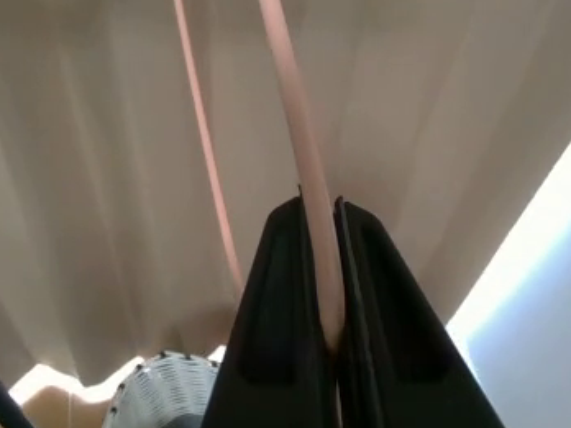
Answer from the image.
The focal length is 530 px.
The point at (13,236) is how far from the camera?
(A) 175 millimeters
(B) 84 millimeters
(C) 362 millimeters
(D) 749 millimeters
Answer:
D
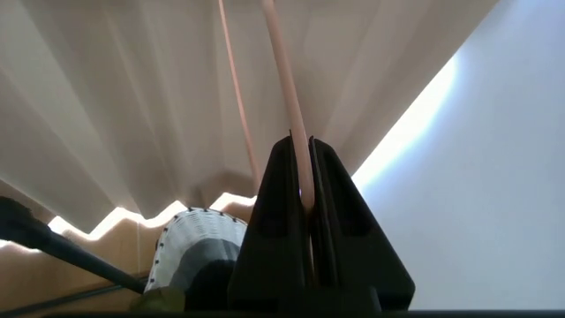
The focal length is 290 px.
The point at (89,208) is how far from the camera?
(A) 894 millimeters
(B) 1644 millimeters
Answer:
A
